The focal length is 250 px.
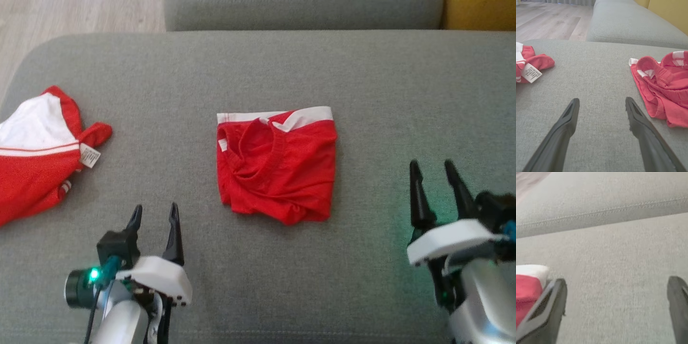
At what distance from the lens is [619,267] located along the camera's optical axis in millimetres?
264

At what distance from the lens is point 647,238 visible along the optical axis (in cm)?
31.1

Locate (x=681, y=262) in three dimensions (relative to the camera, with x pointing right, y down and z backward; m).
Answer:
(0.079, 0.004, -0.246)

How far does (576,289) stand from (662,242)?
0.12m

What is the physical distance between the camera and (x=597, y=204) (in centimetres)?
57.1

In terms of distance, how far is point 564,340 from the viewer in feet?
0.65

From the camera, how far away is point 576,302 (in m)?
0.23

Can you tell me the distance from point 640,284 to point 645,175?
17.53 inches

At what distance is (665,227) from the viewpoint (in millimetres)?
332

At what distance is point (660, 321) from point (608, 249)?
135mm

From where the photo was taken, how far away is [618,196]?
569 mm

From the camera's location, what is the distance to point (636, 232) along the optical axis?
0.34 metres

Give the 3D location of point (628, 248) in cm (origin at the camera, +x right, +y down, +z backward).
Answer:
(3.1, -1.1, -29.6)

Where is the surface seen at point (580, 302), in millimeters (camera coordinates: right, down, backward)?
(-20, 41, -232)

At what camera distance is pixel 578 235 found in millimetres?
379
